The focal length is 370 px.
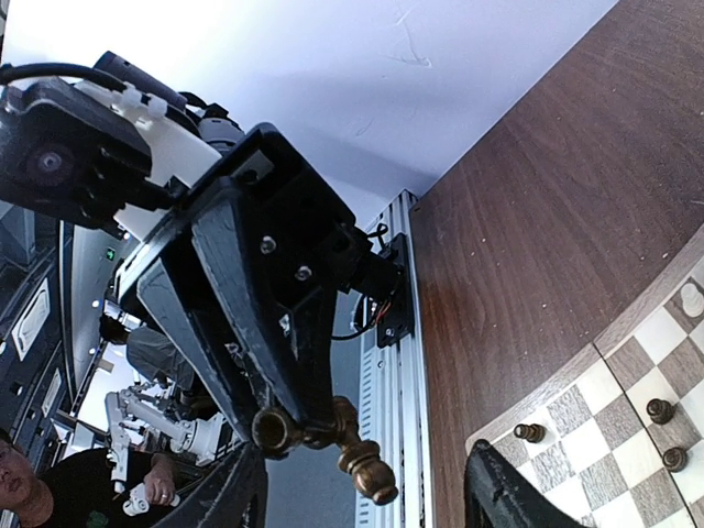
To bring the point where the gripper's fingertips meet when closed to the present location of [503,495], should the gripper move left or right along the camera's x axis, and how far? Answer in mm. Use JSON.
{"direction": "right", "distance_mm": 29}

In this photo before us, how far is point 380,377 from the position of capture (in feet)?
1.62

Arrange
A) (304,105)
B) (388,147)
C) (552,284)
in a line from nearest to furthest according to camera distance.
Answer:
1. (552,284)
2. (304,105)
3. (388,147)

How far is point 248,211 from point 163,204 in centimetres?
4.1

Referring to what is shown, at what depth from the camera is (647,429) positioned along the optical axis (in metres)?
0.17

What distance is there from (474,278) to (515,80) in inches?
13.06

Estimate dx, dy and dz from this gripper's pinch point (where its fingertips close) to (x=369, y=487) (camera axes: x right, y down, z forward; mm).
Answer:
(2, 13, 5)

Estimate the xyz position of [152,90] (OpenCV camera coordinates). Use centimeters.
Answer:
(-10.7, -8.9, 16.1)

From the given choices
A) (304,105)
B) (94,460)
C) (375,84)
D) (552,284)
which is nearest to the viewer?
(552,284)

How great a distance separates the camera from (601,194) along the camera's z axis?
1.026 feet

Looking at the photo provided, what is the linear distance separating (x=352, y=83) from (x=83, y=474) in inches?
47.08

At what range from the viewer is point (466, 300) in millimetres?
427

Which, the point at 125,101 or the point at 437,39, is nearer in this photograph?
the point at 125,101

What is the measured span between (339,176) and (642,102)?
0.52m

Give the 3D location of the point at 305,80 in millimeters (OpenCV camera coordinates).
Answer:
(-86, -293, 556)

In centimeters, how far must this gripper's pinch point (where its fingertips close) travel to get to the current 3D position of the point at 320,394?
2.4

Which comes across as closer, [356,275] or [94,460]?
[356,275]

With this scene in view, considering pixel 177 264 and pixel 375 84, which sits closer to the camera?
pixel 177 264

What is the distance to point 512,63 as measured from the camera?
1.596 feet

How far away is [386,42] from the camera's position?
19.69 inches

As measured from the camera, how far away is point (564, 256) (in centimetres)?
32.7

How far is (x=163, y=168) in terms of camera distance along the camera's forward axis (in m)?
0.13

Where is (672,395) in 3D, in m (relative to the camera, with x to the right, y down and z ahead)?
(0.198, 0.085, 0.166)

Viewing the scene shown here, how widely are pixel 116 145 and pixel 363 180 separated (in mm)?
618

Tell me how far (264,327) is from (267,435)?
0.03 metres

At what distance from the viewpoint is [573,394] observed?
23.3 cm

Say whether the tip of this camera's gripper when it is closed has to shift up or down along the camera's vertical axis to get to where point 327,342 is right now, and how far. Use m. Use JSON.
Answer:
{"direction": "up", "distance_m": 0.025}
